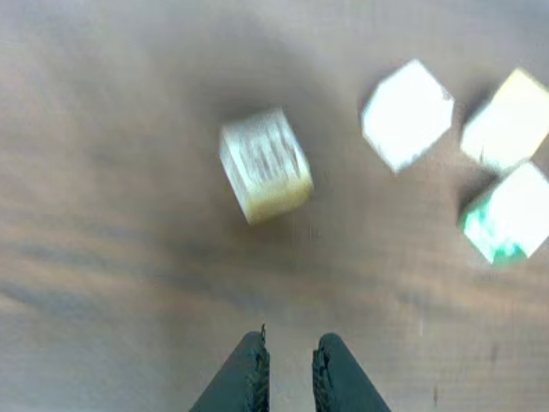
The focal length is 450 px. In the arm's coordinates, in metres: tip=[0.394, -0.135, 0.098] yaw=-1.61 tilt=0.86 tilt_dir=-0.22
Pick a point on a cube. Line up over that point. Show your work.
Cube: at (407, 112)
Going straight down, the gripper lands at: (237, 370)
Gap right in the picture ≈ 0.074 m
Gap up in the picture ≈ 0.120 m
Picture right, in the arm's axes = (cos(yaw), sin(yaw)) = (cos(-1.61), sin(-1.61)) = (-0.039, -0.999)
Picture up, in the arm's axes = (-sin(yaw), cos(yaw)) = (0.999, -0.039)
Move = gap right × picture right + gap up × picture up = 0.074 × (-0.039, -0.999) + 0.120 × (0.999, -0.039) = (0.117, -0.079) m
Target = tip + move = (0.394, -0.135) + (0.117, -0.079) = (0.511, -0.214) m
Distance to move = √(0.117² + (-0.079)²) = 0.141 m
Lined up to begin with (within 0.02 m)? 0.141 ≥ 0.02, so no
